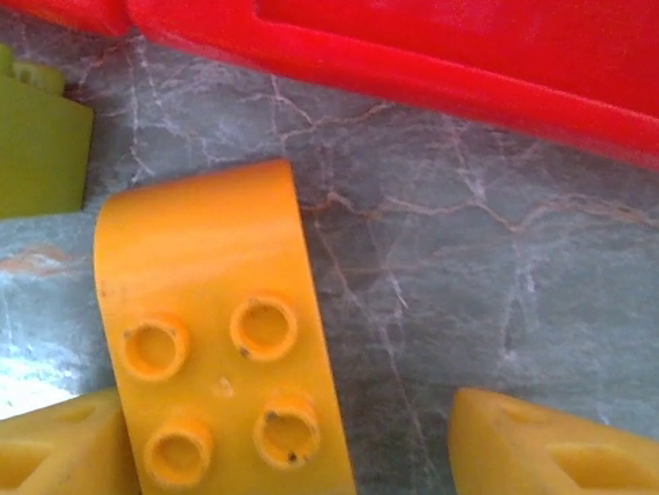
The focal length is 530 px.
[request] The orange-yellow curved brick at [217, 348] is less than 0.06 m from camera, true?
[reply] nope
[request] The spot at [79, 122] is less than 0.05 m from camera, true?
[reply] nope
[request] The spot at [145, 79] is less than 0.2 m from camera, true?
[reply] yep
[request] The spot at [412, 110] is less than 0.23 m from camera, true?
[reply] yep
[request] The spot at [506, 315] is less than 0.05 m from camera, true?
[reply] nope
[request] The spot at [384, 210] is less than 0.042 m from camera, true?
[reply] nope
